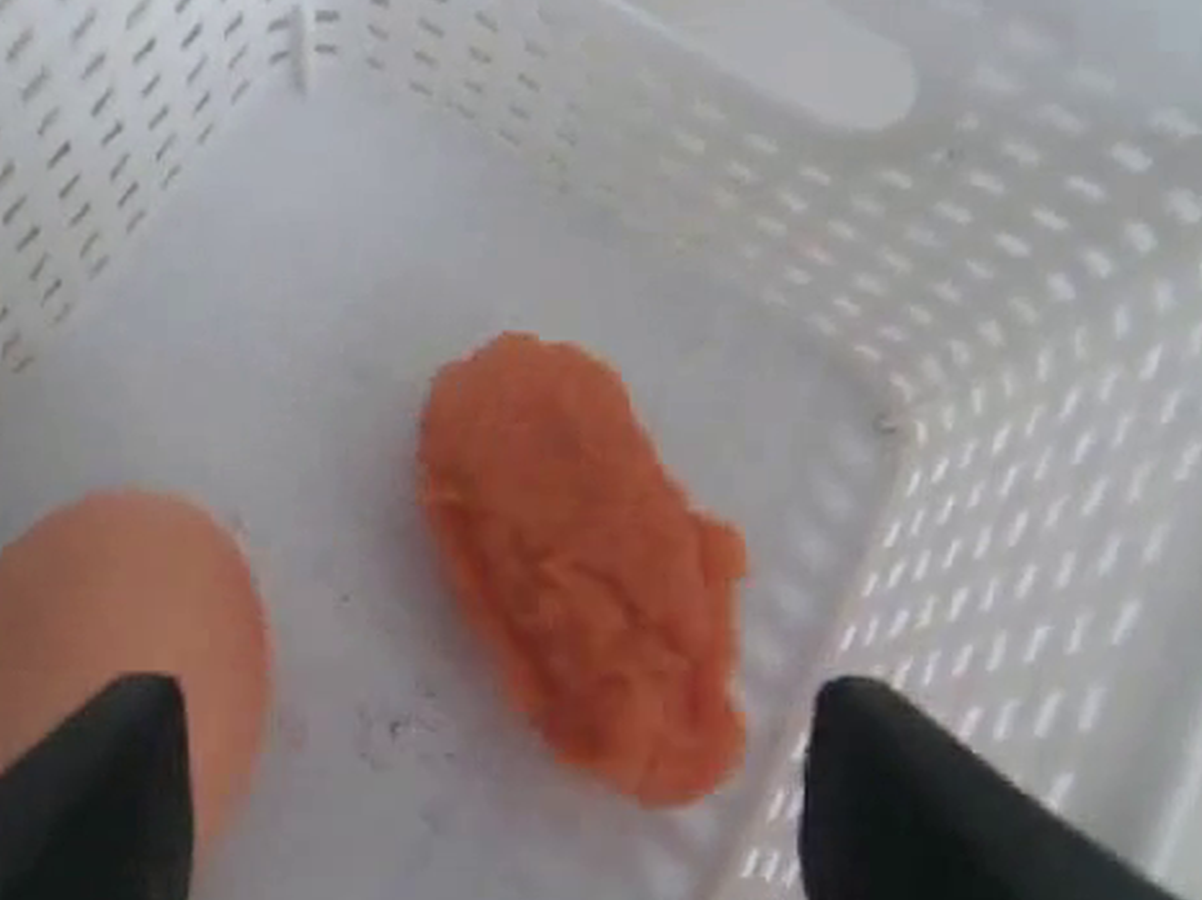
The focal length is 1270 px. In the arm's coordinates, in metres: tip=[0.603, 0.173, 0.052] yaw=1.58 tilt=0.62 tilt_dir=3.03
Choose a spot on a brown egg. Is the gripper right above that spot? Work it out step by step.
Brown egg: at (127, 581)
Going straight down, the gripper lands at: (450, 761)
Gap right in the image ≈ -0.044 m
Gap up in the image ≈ 0.021 m
Image right, in the arm's axes = (cos(yaw), sin(yaw)) = (cos(1.58), sin(1.58)) = (-0.009, 1.000)
Image up, in the arm's axes = (-sin(yaw), cos(yaw)) = (-1.000, -0.009)
Move = gap right × image right + gap up × image up = -0.044 × (-0.009, 1.000) + 0.021 × (-1.000, -0.009) = (-0.021, -0.044) m
Goal = tip + move = (0.603, 0.173) + (-0.021, -0.044) = (0.582, 0.129) m
Distance to move = √((-0.021)² + (-0.044)²) = 0.049 m
Lined up (within 0.02 m)? 0.049 ≥ 0.02, so no
